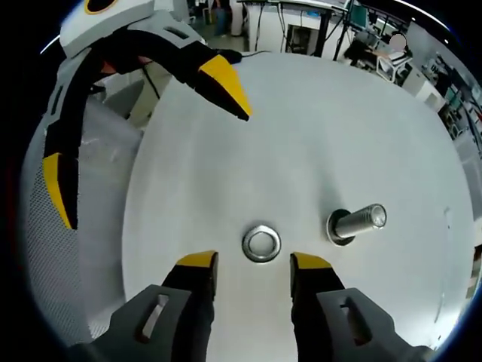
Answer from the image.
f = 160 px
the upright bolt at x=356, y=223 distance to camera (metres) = 0.090
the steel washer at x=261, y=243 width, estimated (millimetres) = 34
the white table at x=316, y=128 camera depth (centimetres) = 18.1
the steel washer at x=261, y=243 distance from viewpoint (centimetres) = 13.2
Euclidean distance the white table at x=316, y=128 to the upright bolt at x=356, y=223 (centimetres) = 13.4
